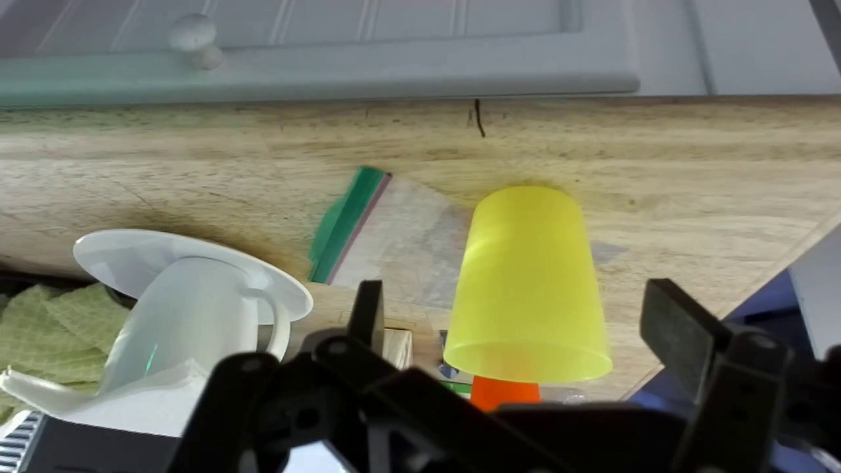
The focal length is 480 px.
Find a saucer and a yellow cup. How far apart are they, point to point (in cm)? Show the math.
Saucer: at (125, 253), depth ≈ 34.0 cm
Yellow cup: at (529, 276), depth ≈ 21.1 cm
Difference across the image ≈ 25.7 cm
Depth difference = 34.0 − 21.1 = 12.9 cm
Total distance = √(difference across the image² + depth difference²) = √(25.7² + 12.9²) = 28.8 cm
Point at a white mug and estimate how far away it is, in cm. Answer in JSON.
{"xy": [190, 315], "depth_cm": 31.9}
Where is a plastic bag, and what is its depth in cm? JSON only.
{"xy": [420, 242], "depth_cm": 31.2}
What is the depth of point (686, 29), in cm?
24.0
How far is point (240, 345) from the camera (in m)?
0.330
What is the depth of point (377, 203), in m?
0.274
